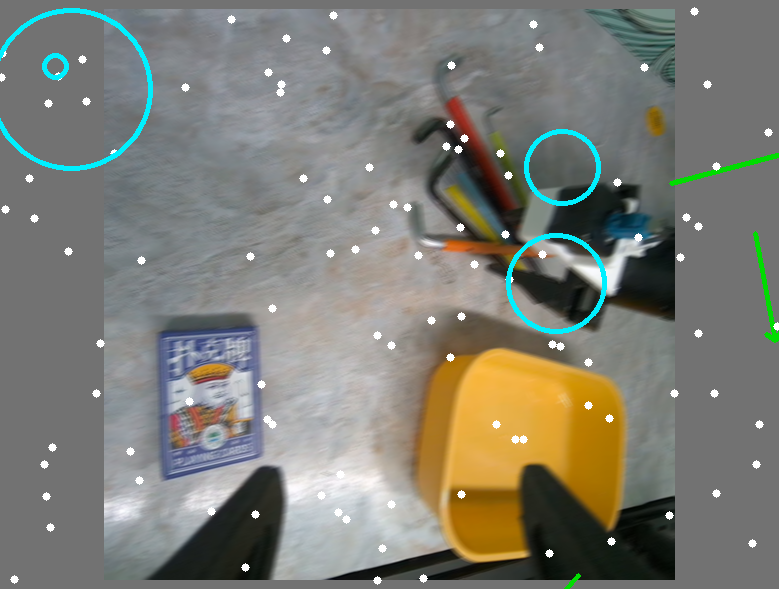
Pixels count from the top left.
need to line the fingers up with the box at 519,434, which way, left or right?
Right.

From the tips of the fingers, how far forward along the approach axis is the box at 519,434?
About 7.9 inches.

